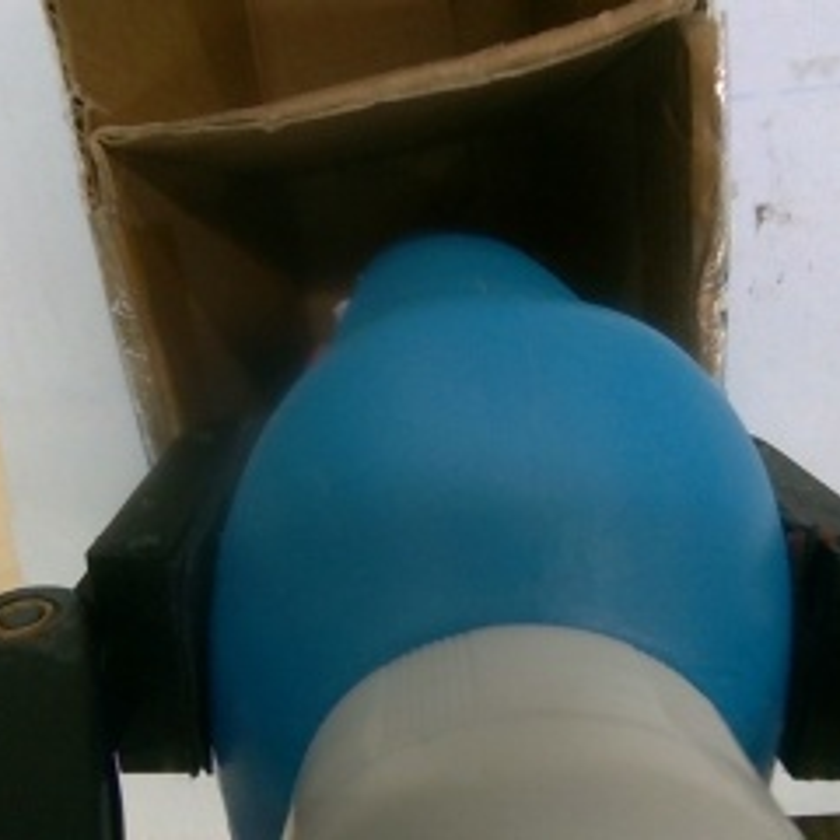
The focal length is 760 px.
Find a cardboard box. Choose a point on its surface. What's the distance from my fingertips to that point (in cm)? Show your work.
Where the fingertips would meet: pixel (453, 472), depth ~ 11.4 cm
Cardboard box: pixel (281, 78), depth ~ 27.2 cm
Ahead = object depth - fingertip depth = 27.2 - 11.4 = 15.8 cm
Right of the fingertips ~ -4.8 cm
Down from the fingertips ~ -13.1 cm
Distance = sqrt(ahead**2 + right**2 + down**2) = sqrt(15.8**2 + (-4.8)**2 + (-13.1)**2) = 21.1 cm
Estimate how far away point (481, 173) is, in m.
0.272
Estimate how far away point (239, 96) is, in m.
0.234
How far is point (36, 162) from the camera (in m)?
0.291
